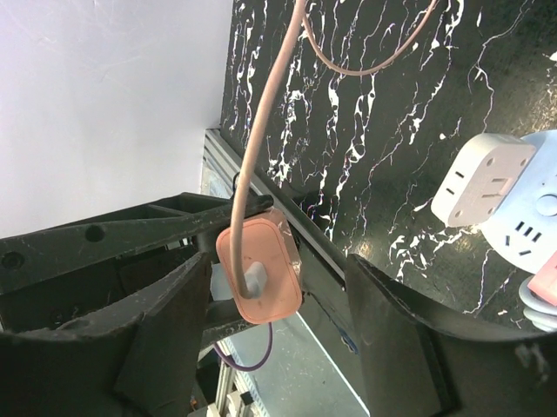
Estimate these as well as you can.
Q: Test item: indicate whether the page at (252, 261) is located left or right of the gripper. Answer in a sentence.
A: There isn't a page in this view.
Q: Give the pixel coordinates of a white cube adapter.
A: (483, 178)
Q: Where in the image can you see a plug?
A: (258, 272)
